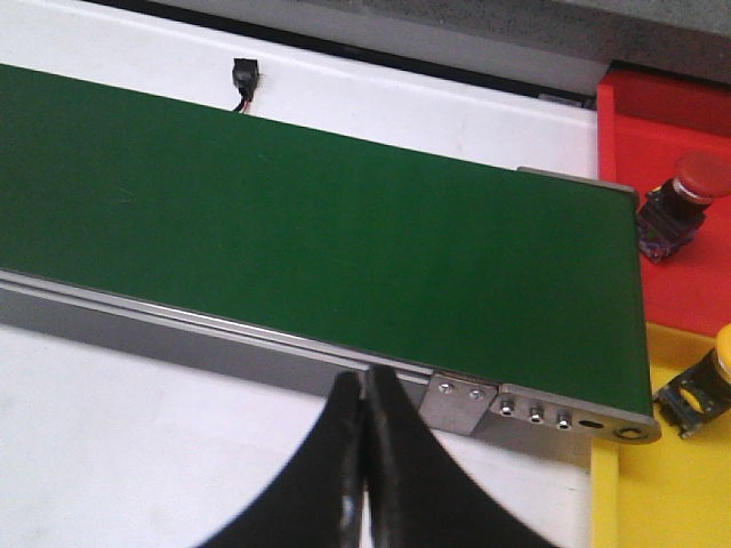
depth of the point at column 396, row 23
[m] 0.497
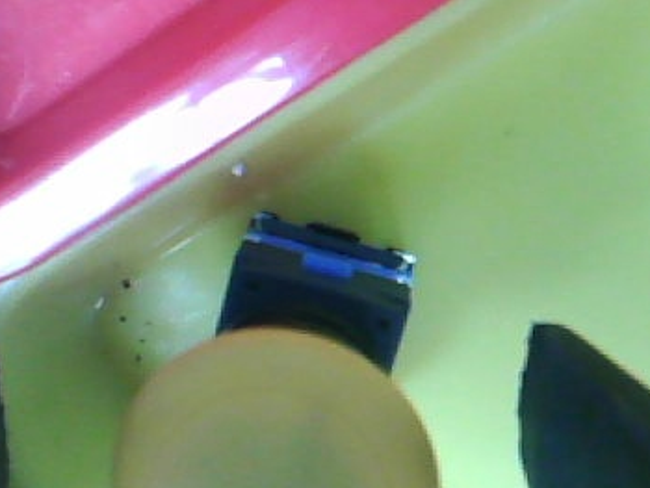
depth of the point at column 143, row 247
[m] 0.175
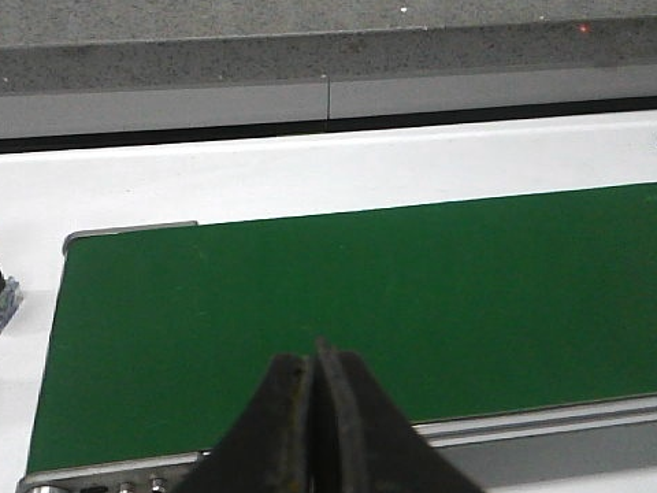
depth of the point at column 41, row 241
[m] 0.493
